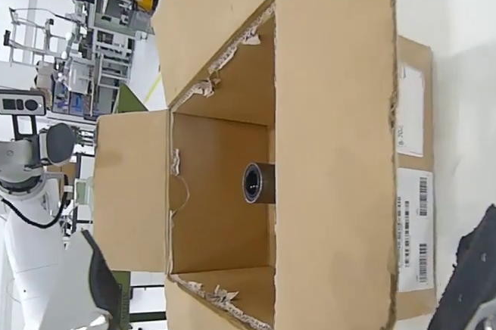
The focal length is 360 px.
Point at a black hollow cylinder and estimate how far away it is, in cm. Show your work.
Pixel: (257, 176)
Opposite edges: (258, 163), (258, 203)
Apparent size = 203 - 163 = 40 px
True size ~ 4.8 cm
Distance = focal length * true size / apparent size = 360 * 4.8 / 40 = 43.2 cm
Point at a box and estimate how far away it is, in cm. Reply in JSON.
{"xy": [285, 76], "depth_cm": 21.1}
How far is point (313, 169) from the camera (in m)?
0.185
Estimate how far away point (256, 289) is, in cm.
40.4
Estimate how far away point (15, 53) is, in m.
5.419
